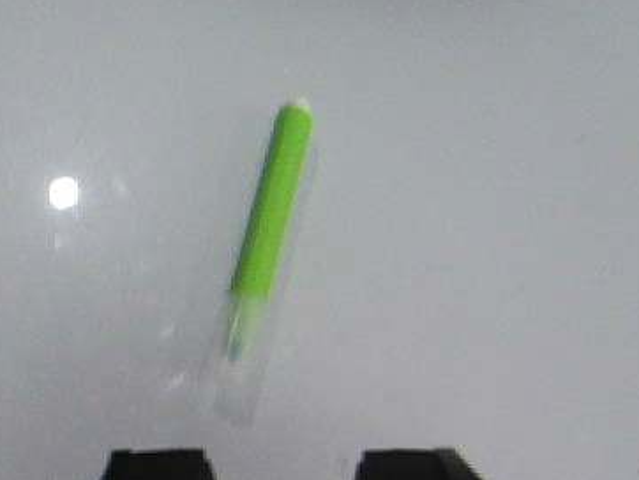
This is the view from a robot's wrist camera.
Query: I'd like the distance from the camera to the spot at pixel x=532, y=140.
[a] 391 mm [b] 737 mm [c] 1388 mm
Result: [a]
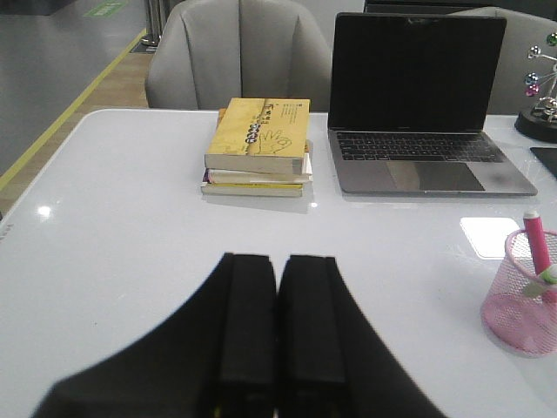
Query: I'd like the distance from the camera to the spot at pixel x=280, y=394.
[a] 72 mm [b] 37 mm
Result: [a]
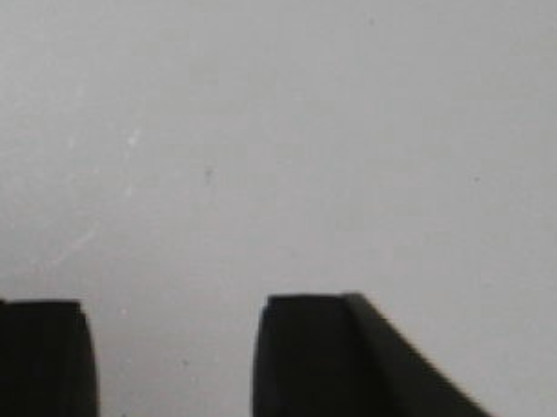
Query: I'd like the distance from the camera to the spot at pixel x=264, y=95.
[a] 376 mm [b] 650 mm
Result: [a]
